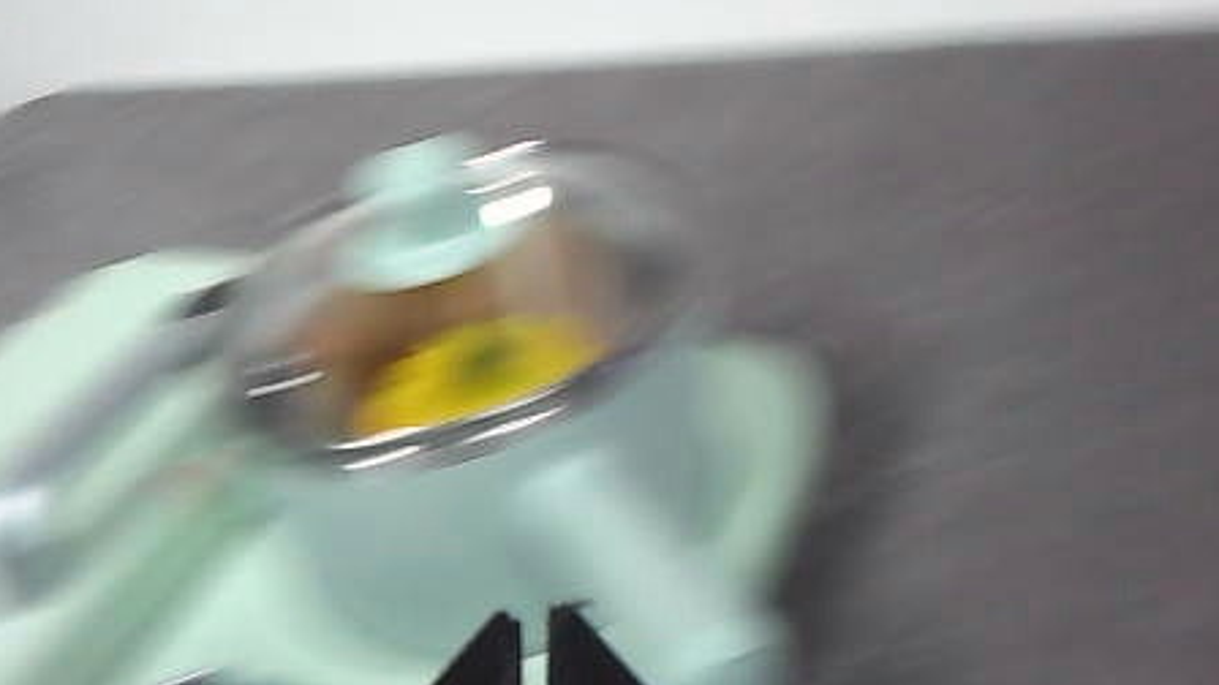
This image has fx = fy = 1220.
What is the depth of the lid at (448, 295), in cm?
37.9
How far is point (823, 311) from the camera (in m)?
0.562
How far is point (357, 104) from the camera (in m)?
0.887
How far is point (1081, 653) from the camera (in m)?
0.389
